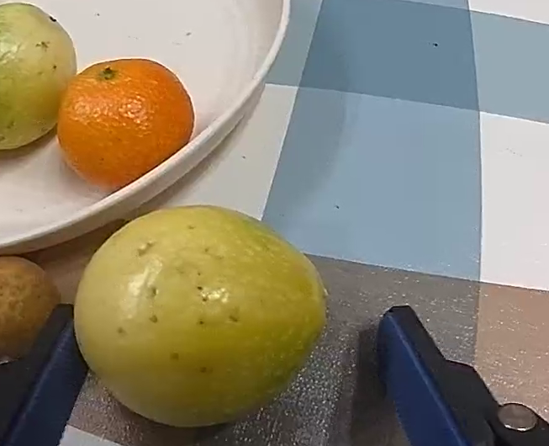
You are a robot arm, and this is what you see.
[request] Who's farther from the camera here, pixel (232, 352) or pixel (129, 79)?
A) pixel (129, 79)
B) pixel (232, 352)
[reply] A
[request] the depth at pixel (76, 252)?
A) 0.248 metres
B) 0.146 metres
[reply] B
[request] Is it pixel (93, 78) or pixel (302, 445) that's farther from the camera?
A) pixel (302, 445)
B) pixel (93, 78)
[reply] B
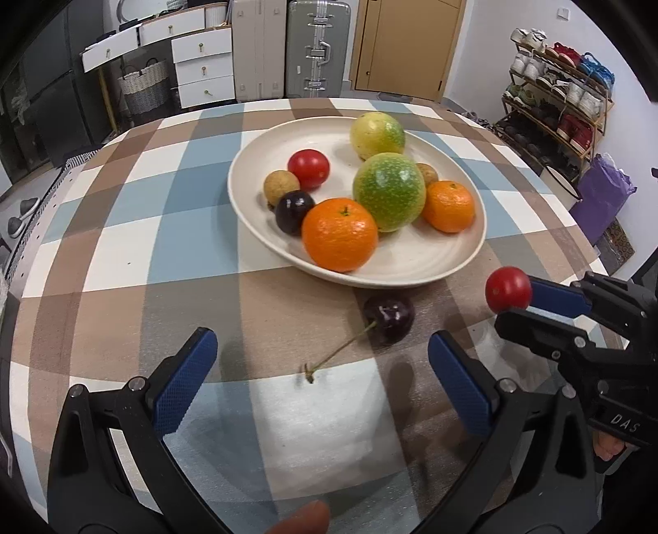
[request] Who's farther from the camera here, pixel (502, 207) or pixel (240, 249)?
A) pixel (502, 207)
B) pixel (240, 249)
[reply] A
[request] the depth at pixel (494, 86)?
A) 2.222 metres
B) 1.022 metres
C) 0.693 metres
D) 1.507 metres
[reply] D
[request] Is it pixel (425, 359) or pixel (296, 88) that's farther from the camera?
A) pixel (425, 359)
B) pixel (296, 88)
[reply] B
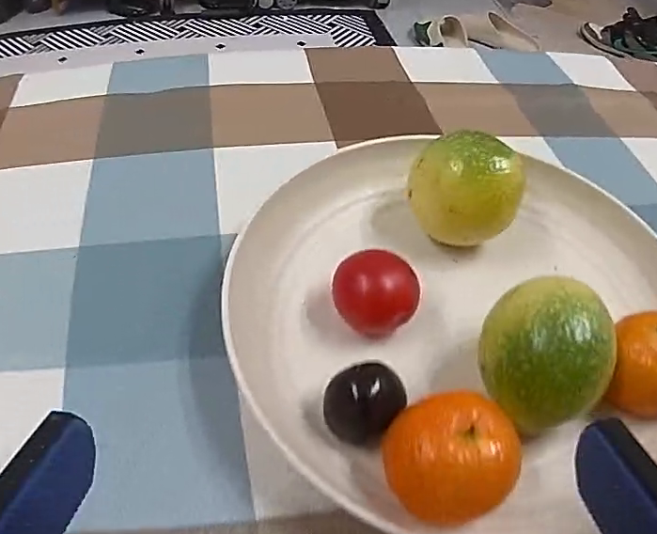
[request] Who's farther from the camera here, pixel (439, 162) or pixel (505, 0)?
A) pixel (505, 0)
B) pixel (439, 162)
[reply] A
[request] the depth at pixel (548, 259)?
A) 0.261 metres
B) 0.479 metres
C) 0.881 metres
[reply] A
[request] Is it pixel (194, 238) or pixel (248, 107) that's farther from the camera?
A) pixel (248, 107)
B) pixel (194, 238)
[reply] A
